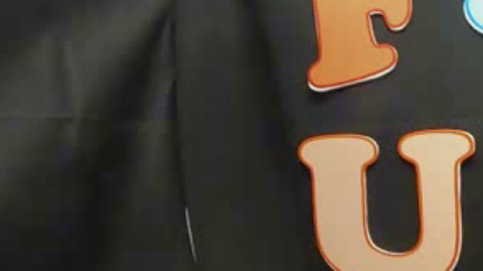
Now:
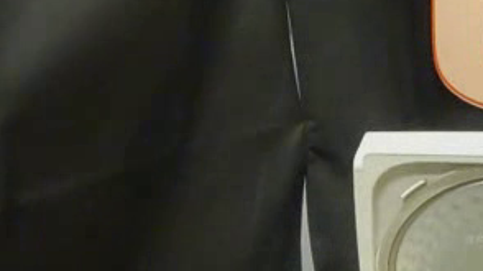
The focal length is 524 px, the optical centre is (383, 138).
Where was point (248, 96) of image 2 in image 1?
[144, 269]
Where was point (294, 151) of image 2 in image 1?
out of view
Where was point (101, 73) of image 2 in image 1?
[1, 258]
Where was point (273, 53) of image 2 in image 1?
[168, 225]
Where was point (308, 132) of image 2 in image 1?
out of view
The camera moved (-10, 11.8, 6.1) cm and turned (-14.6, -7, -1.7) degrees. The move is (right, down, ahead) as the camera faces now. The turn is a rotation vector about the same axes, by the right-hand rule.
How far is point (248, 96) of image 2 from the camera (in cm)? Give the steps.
Match in image 1: (144, 269)
Lens distortion: too large to triangulate
Depth by eye ≈ 95.7 cm
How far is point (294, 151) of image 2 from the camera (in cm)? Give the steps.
Match in image 1: out of view, so can't triangulate
Depth by eye ≈ 108.8 cm
